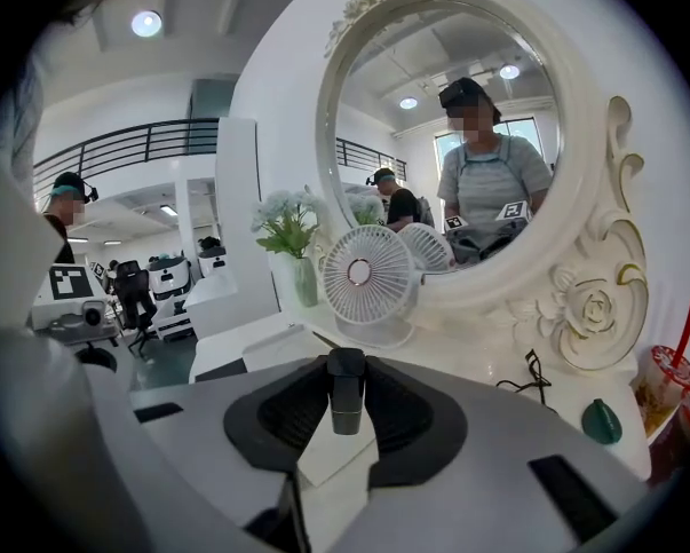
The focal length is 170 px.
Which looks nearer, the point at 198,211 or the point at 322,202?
the point at 322,202

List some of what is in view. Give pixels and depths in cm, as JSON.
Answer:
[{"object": "short dark makeup tube", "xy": [346, 393], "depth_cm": 9.7}]

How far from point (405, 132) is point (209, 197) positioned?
16.573 feet

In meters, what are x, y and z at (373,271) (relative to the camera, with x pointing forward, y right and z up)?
(0.237, 0.040, 0.006)

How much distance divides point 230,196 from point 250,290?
0.63 m

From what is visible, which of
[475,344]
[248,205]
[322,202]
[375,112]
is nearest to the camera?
[475,344]

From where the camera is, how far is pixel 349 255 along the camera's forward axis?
265 millimetres

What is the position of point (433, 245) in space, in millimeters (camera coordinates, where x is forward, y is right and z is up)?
(313, 173, 60)

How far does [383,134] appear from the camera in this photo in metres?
3.82

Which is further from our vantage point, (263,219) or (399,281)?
(263,219)

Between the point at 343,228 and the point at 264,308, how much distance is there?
3.336 ft

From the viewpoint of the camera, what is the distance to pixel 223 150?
82.3 cm

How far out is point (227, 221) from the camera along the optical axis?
0.93 meters

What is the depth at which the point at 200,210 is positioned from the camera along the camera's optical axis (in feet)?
9.12

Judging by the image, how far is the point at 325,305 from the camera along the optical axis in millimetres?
447

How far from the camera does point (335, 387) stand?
96 millimetres

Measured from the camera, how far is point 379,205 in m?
0.50

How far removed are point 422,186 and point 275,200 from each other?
4696mm
